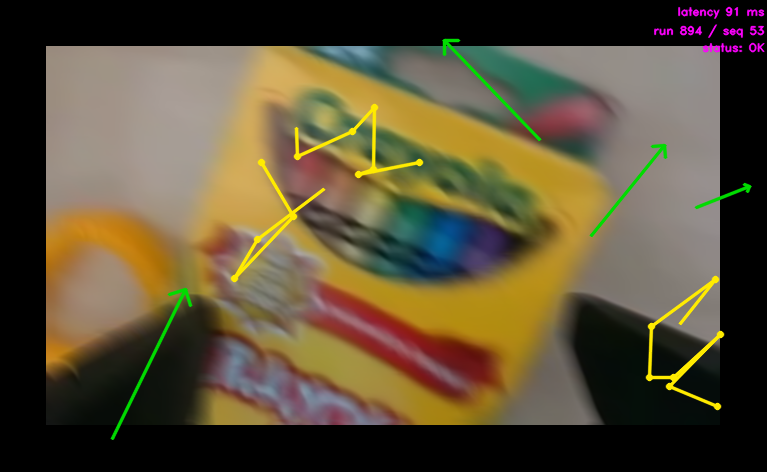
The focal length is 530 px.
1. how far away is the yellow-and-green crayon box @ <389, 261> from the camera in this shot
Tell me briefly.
Roughly 3.9 inches.
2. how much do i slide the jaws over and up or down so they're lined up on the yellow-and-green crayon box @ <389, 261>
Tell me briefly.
Approximately 0.0 inches left and 0.6 inches up.
